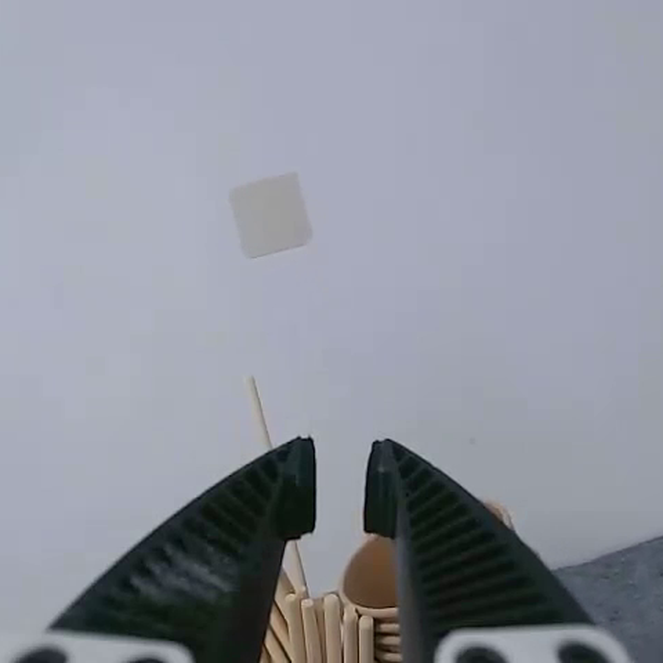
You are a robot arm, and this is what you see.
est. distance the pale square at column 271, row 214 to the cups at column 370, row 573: 31.1 centimetres
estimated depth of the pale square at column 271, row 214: 49.8 centimetres
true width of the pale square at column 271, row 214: 5.6 centimetres
